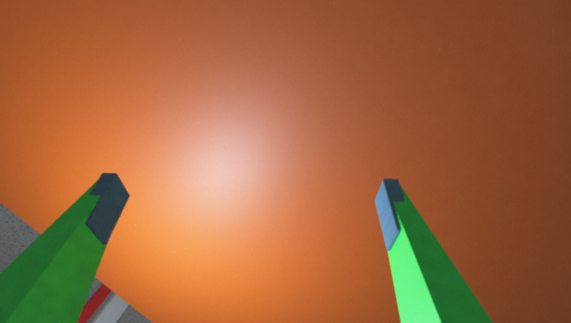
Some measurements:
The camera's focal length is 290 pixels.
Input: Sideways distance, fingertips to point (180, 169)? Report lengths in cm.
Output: 16 centimetres left to line up with point (180, 169).
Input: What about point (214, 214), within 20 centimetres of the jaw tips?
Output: no
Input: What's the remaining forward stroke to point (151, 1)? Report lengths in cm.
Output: 32 centimetres forward.
